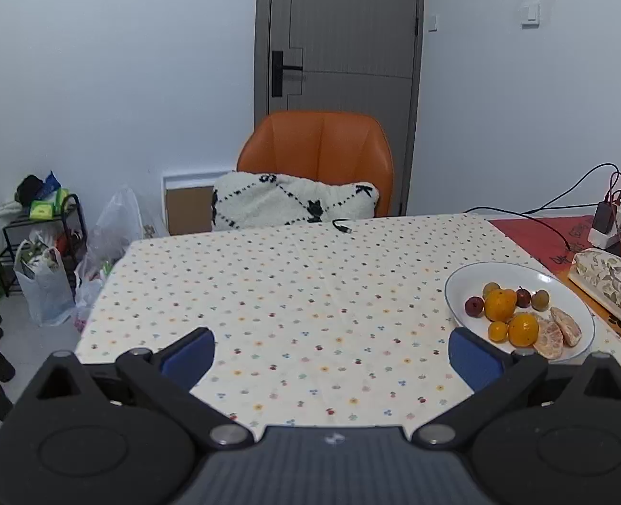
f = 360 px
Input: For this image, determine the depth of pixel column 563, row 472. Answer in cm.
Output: 3.9cm, roughly.
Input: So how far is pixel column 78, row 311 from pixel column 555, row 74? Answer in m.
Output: approx 2.008m
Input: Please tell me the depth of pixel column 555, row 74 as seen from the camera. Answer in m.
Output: About 0.842m from the camera.
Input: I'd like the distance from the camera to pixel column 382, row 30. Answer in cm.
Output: Around 154.5cm.
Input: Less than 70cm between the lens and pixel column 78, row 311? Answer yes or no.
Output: no
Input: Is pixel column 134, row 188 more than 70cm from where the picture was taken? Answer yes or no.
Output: yes
